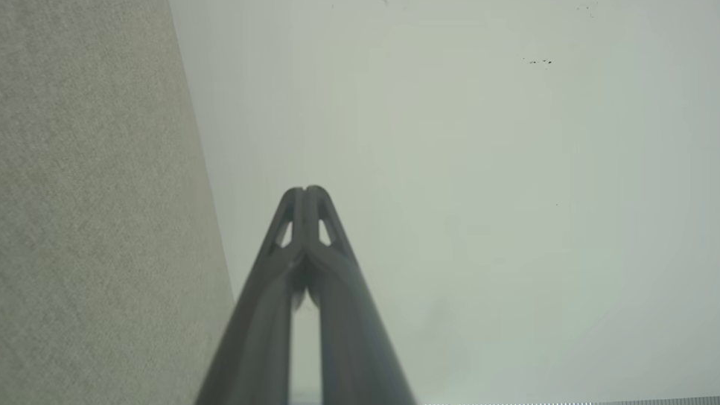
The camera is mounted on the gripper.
Operator: Relative to the camera, is point (113, 337) nearer than point (215, 294)? Reply YES or NO.
Robot: YES.
Operator: Which is farther out, point (55, 95) or point (3, 198)?
Robot: Point (55, 95).
Operator: what is distance between point (182, 264) and point (215, 294)
Don't use digits.
Robot: Ten centimetres.
